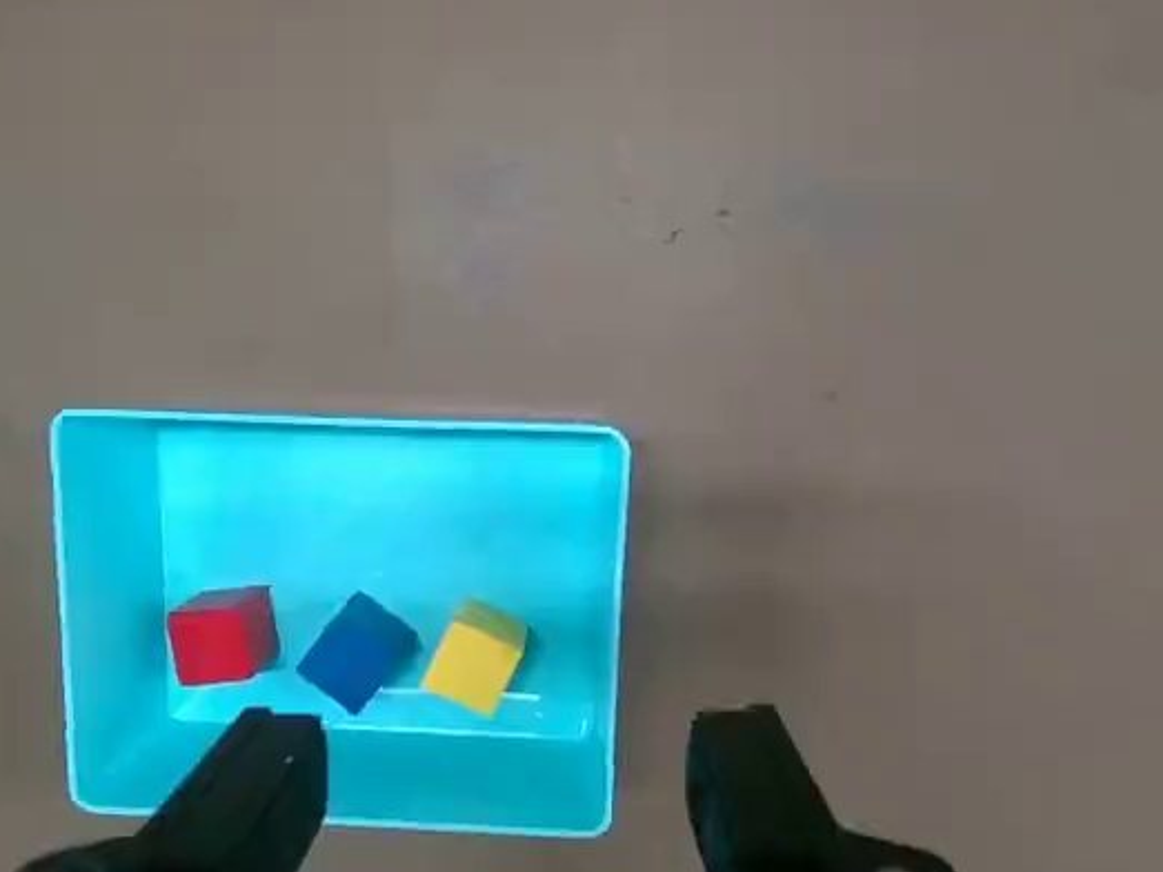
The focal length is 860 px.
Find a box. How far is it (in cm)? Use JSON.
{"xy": [336, 483], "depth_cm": 57.1}
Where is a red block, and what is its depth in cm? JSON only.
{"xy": [221, 639], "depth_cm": 53.5}
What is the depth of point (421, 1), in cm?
52.8
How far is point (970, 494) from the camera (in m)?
0.563
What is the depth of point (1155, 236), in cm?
53.7
